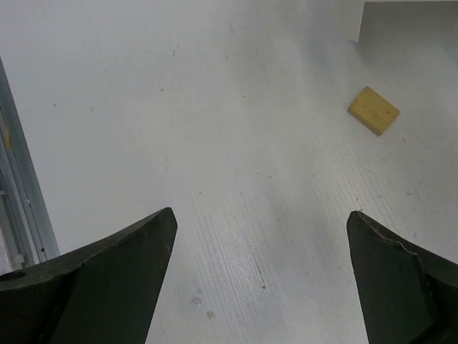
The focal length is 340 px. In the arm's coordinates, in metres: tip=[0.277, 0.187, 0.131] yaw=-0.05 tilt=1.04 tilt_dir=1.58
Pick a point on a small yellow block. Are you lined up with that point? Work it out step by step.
Small yellow block: pixel (370, 108)
Going straight down, the gripper lands at: (282, 224)
Gap right in the image ≈ 0.068 m
Gap up in the image ≈ 0.085 m
Image right, in the arm's axes = (cos(yaw), sin(yaw)) = (cos(-0.05), sin(-0.05)) = (0.999, -0.050)
Image up, in the arm's axes = (-sin(yaw), cos(yaw)) = (0.050, 0.999)
Move = gap right · image right + gap up · image up = 0.068 · (0.999, -0.050) + 0.085 · (0.050, 0.999) = (0.072, 0.082) m
Goal = tip + move = (0.277, 0.187) + (0.072, 0.082) = (0.349, 0.269) m
Length of the move = √(0.072² + 0.082²) = 0.109 m
Lined up (within 0.02 m)? 0.109 ≥ 0.02, so no
